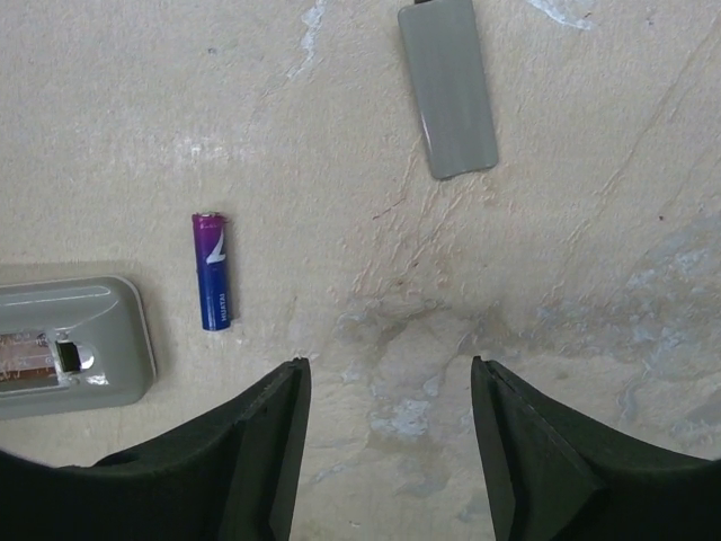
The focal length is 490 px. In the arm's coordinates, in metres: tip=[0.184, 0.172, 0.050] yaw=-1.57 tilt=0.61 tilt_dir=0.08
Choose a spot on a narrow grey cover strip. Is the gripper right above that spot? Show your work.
Narrow grey cover strip: pixel (448, 89)
Spot straight below the gripper: (398, 324)
Error right in the picture: about 0.017 m
Error up in the picture: about 0.084 m
Picture right, in the arm's axes = (cos(yaw), sin(yaw)) = (cos(-1.57), sin(-1.57)) = (0.001, -1.000)
Picture up, in the arm's axes = (-sin(yaw), cos(yaw)) = (1.000, 0.001)
Move = error right * picture right + error up * picture up = 0.017 * (0.001, -1.000) + 0.084 * (1.000, 0.001) = (0.084, -0.017) m
Goal = tip + move = (0.184, 0.172) + (0.084, -0.017) = (0.268, 0.155) m
Distance to move = sqrt(0.084^2 + (-0.017)^2) = 0.086 m
Lined up (within 0.02 m)? 0.086 >= 0.02, so no
